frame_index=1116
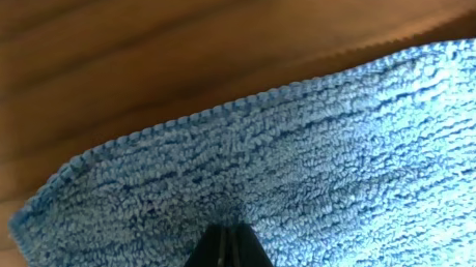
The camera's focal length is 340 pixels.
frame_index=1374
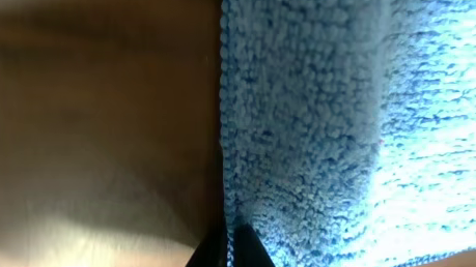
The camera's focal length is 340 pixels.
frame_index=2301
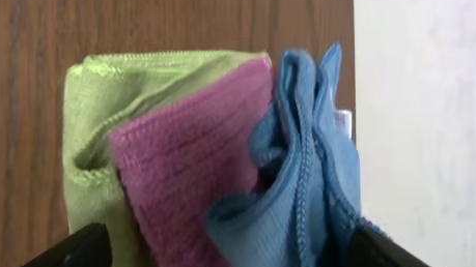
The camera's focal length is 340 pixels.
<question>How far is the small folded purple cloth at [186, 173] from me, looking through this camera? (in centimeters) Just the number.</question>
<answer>12.8</answer>
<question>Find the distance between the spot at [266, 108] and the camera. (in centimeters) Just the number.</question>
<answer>17.3</answer>
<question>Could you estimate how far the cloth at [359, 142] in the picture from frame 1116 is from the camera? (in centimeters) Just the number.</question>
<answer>9.2</answer>
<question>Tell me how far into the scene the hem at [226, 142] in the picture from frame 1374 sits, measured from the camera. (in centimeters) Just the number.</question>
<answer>8.1</answer>
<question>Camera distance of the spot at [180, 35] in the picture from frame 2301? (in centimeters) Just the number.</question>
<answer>20.4</answer>
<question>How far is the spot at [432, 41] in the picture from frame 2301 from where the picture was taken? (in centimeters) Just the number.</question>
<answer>32.6</answer>
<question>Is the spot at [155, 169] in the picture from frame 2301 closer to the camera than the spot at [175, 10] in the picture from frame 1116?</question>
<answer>no</answer>
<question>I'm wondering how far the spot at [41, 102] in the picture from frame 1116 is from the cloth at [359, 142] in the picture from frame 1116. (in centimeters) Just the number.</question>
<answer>8.3</answer>
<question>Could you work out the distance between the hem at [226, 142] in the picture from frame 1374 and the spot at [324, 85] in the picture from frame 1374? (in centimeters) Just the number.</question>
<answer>2.7</answer>
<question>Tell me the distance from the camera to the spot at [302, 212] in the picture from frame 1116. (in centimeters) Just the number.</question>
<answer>9.3</answer>
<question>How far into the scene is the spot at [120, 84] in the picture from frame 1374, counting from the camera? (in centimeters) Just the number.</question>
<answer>6.3</answer>
